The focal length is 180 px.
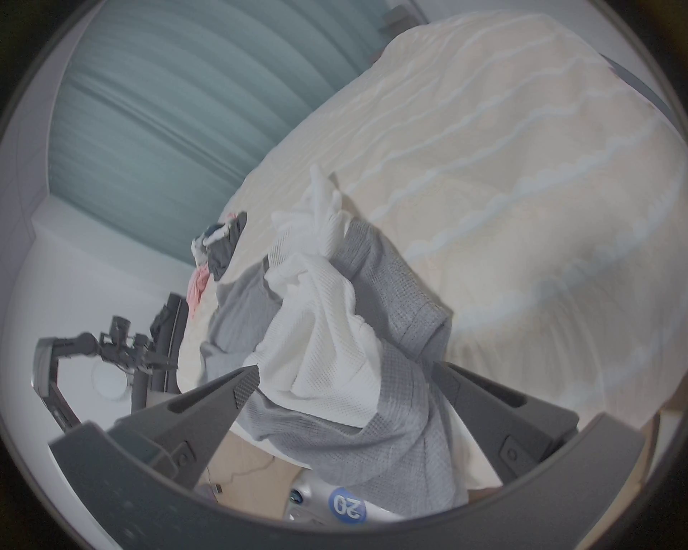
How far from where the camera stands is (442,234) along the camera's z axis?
0.515 ft

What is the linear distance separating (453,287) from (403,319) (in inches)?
1.93

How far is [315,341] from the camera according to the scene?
0.166m

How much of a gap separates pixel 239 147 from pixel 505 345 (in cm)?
176.8

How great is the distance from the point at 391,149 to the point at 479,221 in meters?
0.185

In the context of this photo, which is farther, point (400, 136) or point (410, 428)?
point (400, 136)

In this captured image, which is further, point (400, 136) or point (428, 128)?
point (400, 136)

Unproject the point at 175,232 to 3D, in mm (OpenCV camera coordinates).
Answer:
(-1863, -473, 1577)

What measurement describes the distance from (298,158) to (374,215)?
508 millimetres

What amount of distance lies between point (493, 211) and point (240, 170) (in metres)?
1.774

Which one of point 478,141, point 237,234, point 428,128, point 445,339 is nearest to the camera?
point 445,339

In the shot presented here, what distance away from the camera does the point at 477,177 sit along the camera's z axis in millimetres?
144

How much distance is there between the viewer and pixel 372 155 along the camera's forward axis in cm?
26.7

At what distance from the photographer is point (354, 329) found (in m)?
0.147

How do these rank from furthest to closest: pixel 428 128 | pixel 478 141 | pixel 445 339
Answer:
pixel 428 128 > pixel 478 141 > pixel 445 339

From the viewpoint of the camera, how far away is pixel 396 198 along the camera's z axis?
8.13 inches

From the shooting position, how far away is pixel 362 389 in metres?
0.137

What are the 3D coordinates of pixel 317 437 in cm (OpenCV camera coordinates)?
(-2.4, 14.8, 13.6)

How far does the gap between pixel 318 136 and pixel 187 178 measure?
1.489m

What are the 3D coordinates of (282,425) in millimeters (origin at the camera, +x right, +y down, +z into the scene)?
(-65, 160, 159)

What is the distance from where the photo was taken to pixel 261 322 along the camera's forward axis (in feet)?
0.935

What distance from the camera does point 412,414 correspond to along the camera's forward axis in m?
0.099

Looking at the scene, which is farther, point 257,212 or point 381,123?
point 257,212
